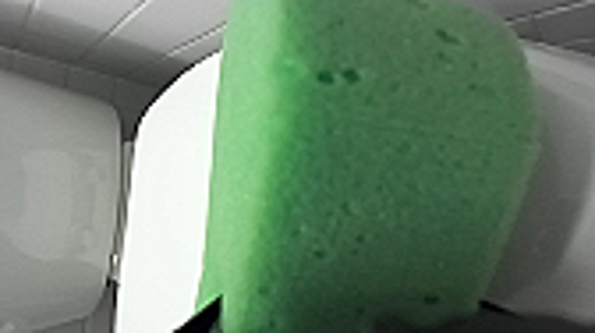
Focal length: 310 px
Q: From this vantage point, how far off is the white lid at (168, 203)?
A: 27.1 cm
Q: I'd like to know the distance between the spot at (157, 263) and the white lid at (168, 203).
A: 5.7 cm
Q: Which of the spot at (589, 178) and the spot at (90, 154) is at the front, depth-wise?
A: the spot at (589, 178)
Q: Check whether the distance from the camera to the spot at (86, 171) exceeds 70 cm. Answer yes or no.
A: no
Q: Need depth of the spot at (136, 317) from the camera.
A: 29.1 cm
Q: Is the spot at (157, 263) at less than 20 cm from the camera? Answer yes or no.
A: no
Q: Can you tell me whether the spot at (93, 65) or the spot at (146, 93) is closer to the camera?
A: the spot at (93, 65)
